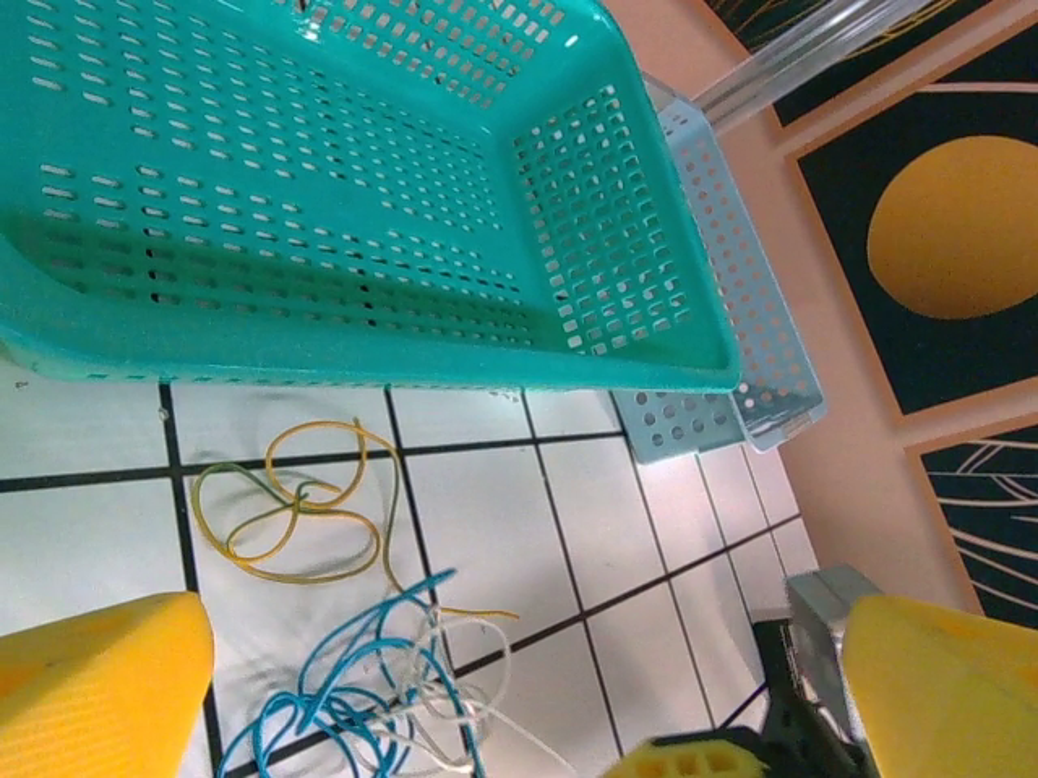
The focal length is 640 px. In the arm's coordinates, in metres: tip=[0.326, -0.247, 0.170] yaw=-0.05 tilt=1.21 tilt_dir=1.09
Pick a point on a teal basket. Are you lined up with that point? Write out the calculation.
Teal basket: pixel (424, 193)
Going straight down, the gripper lands at: (120, 705)
Offset right in the image ≈ 0.077 m
Offset up in the image ≈ 0.273 m
Image right, in the arm's axes = (cos(yaw), sin(yaw)) = (cos(-0.05), sin(-0.05)) = (0.999, -0.050)
Image up, in the arm's axes = (-sin(yaw), cos(yaw)) = (0.050, 0.999)
Move = offset right × image right + offset up × image up = 0.077 × (0.999, -0.050) + 0.273 × (0.050, 0.999) = (0.091, 0.269) m
New position = tip + move = (0.326, -0.247) + (0.091, 0.269) = (0.417, 0.022) m
Distance to move = √(0.091² + 0.269²) = 0.284 m
Lined up (within 0.02 m)? 0.284 ≥ 0.02, so no
